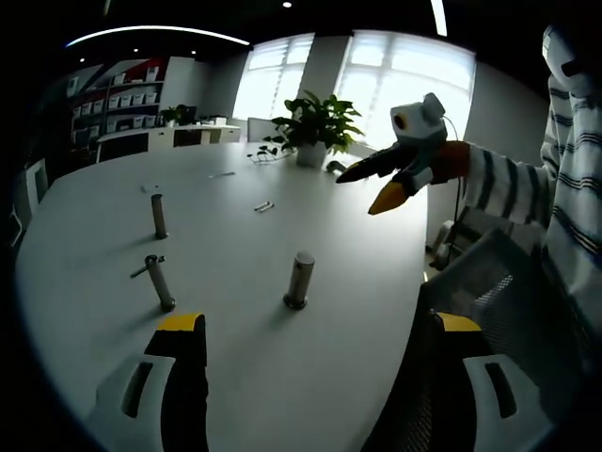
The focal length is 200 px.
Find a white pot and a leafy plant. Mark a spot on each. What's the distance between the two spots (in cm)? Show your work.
White pot: pixel (310, 155), depth ≈ 85.6 cm
Leafy plant: pixel (324, 121), depth ≈ 77.4 cm
Difference in the image plane ≈ 14.8 cm
Depth difference = 85.6 − 77.4 = 8.2 cm
Total distance = √(difference in the image plane² + depth difference²) = √(14.8² + 8.2²) = 16.9 cm
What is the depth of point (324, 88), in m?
2.27
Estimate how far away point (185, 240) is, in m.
0.25
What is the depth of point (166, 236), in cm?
24.4
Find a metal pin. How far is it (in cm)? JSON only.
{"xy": [167, 303], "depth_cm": 15.0}
